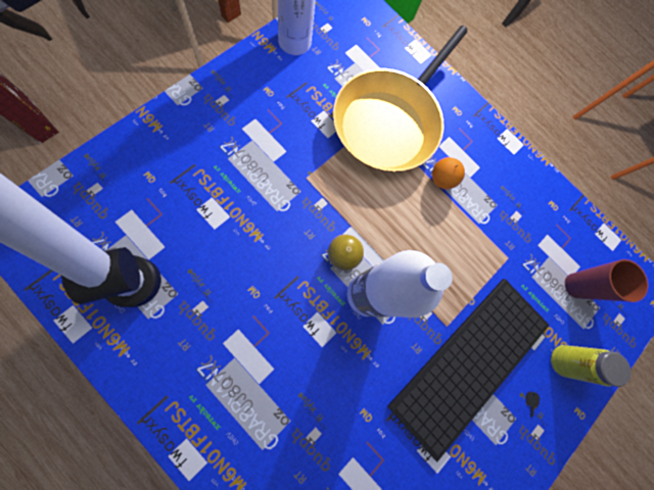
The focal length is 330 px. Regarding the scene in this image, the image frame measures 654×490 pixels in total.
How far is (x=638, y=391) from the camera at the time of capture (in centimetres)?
151.2

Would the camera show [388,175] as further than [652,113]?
No

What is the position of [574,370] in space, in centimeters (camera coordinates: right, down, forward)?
(46.5, 23.5, 61.6)

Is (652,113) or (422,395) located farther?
(652,113)

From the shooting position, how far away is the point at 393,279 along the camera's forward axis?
0.407 meters

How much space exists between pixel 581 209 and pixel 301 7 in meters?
0.755

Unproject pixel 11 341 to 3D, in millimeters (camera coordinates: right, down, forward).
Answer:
(-1198, 367, 1245)

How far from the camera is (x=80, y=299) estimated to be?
0.475 metres

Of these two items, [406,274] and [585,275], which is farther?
[585,275]

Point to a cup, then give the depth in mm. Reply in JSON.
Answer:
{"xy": [601, 283], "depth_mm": 622}

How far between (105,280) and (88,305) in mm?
174

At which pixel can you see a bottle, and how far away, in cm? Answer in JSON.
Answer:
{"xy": [400, 287], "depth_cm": 39.9}

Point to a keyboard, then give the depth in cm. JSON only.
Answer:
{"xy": [468, 369], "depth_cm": 63.4}

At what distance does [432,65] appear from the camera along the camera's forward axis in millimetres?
726

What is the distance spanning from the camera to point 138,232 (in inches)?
24.73

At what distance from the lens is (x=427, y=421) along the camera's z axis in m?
0.605

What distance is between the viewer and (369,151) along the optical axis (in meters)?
0.718

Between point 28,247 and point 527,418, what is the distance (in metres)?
0.847

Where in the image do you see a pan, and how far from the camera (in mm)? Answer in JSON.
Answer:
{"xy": [392, 114], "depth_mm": 745}

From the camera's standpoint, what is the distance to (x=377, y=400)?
2.027 ft

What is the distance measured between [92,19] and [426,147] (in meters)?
1.800
